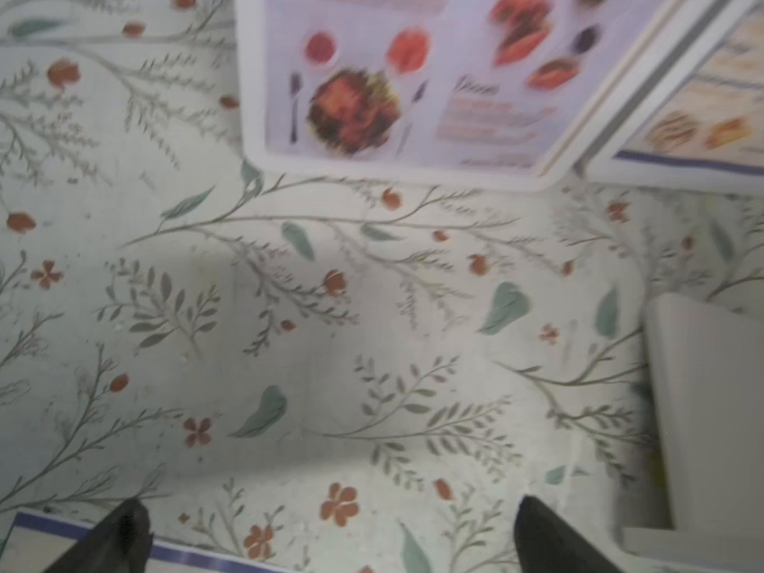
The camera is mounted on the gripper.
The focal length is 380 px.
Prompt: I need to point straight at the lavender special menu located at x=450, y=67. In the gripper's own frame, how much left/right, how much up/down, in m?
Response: right by 0.047 m; up by 0.098 m

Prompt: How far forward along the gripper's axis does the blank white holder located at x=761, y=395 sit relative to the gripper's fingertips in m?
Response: roughly 0.097 m

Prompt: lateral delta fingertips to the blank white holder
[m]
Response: right by 0.233 m

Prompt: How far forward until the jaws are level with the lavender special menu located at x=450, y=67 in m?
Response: roughly 0.104 m

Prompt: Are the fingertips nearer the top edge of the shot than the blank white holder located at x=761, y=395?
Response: no

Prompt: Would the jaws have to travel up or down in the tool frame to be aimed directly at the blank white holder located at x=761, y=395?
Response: down

